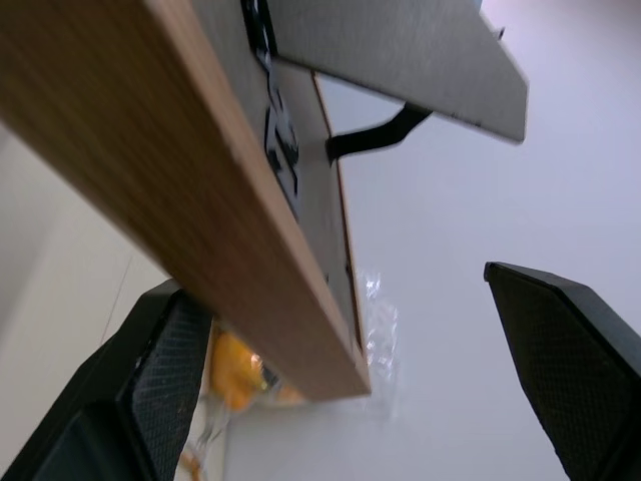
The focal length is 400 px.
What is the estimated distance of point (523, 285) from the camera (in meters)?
0.09

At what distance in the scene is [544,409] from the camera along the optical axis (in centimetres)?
7.8

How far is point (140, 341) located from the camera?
0.07 metres

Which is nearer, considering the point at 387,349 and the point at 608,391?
the point at 608,391

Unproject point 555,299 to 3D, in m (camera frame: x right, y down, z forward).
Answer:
(0.046, 0.011, 0.075)

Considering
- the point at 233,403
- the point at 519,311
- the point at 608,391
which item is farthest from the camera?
the point at 233,403

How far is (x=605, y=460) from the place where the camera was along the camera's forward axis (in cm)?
6.2

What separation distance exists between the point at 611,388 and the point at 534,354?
2.1cm

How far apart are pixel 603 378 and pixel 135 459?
75 millimetres

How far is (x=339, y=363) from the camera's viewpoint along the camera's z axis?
11.1 cm

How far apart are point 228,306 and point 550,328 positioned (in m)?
0.06

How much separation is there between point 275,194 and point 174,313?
29mm

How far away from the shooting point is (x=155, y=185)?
0.196 ft

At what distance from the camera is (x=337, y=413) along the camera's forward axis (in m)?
0.55

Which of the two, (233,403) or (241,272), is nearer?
(241,272)

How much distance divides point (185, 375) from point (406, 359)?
55.0cm

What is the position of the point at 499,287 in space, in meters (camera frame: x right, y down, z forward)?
(0.046, 0.012, 0.098)

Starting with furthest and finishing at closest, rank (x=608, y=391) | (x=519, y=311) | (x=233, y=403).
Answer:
1. (x=233, y=403)
2. (x=519, y=311)
3. (x=608, y=391)

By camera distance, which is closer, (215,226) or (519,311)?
(215,226)

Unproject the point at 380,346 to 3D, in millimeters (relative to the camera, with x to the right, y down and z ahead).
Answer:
(94, 155, 581)

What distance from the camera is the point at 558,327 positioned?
2.90 inches

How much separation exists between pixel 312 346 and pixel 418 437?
510mm

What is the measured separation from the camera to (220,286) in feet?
0.24
